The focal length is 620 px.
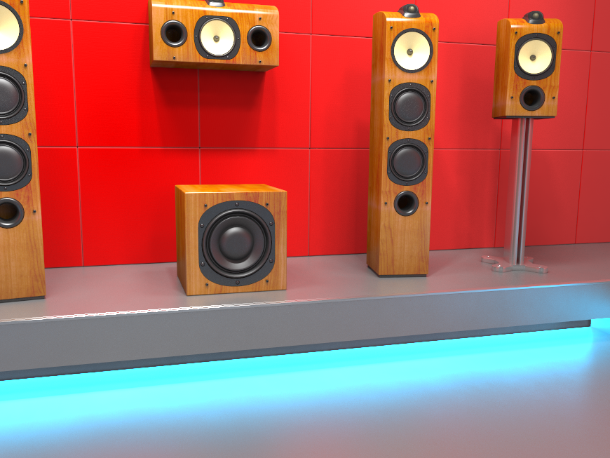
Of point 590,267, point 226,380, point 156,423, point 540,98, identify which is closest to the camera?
point 156,423

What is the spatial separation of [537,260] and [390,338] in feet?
2.97

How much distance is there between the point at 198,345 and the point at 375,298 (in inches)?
24.6

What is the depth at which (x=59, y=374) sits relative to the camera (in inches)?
82.0

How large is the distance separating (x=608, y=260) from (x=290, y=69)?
5.61 ft

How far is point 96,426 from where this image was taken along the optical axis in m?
1.71

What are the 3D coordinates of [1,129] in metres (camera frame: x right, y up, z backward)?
(-0.96, 0.31, -1.97)

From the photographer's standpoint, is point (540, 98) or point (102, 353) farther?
point (540, 98)

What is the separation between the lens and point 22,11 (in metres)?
1.95

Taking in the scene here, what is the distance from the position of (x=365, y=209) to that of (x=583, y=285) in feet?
3.32

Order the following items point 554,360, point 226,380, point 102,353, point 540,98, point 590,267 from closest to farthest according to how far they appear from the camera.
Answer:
point 102,353
point 226,380
point 554,360
point 540,98
point 590,267

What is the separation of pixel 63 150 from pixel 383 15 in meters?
1.38

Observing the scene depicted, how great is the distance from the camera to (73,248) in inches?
102

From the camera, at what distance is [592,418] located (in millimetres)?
1795

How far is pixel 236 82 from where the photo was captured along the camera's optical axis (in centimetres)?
271

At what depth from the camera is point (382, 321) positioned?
86.1 inches

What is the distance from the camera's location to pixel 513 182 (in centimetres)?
264

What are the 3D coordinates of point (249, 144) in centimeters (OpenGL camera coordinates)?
(-24, 38, -276)

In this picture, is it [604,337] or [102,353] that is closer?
[102,353]

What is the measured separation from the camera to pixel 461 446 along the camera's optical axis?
1.62 m

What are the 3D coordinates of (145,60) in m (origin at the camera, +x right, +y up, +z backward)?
(-0.66, 0.70, -2.59)

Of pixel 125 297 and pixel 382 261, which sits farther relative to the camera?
pixel 382 261

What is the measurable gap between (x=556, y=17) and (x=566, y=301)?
1.53 m
